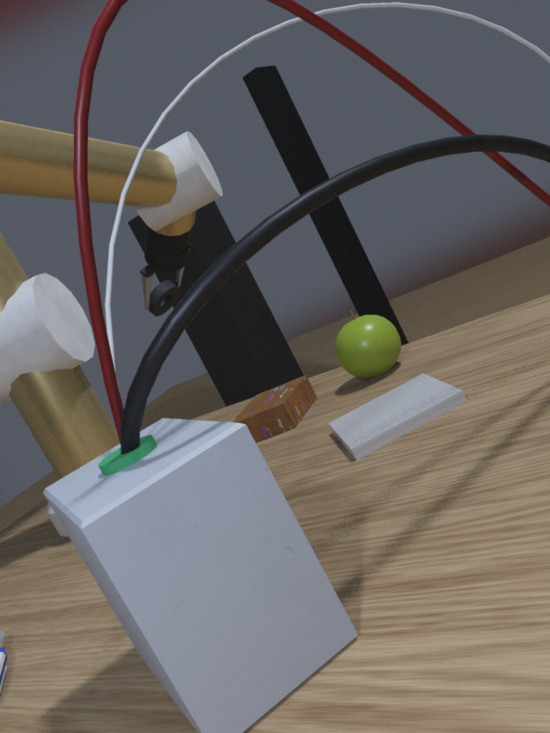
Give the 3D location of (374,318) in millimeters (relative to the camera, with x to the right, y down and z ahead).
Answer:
(99, -48, 711)

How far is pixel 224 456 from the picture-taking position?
0.958 ft

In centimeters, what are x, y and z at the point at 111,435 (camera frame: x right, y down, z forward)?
(-16.9, 7.1, 73.1)

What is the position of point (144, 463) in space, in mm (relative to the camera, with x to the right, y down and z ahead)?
(-57, 43, 312)

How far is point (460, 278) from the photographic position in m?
4.829

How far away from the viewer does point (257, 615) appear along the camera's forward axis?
0.294 metres

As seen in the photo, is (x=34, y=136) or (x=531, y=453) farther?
(x=34, y=136)

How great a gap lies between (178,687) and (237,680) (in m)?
0.025

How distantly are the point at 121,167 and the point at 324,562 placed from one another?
2.051 ft

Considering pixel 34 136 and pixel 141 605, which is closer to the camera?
pixel 141 605

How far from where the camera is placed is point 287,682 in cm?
29.9

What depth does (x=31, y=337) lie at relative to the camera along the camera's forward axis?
0.672 meters

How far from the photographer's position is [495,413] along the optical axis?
481 millimetres

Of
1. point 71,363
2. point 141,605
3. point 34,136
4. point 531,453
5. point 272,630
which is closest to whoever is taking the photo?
point 141,605

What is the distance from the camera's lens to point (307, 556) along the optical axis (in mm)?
305

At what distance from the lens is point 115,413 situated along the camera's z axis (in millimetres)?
322

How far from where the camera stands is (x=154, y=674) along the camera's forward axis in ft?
1.201

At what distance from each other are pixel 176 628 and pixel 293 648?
0.054m

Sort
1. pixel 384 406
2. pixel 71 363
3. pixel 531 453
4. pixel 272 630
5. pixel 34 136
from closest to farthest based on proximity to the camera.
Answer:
pixel 272 630, pixel 531 453, pixel 384 406, pixel 71 363, pixel 34 136

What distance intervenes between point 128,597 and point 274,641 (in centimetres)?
6.7

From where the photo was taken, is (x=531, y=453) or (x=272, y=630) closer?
(x=272, y=630)

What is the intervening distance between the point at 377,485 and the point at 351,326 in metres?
0.273

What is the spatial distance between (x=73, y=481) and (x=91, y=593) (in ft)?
0.718
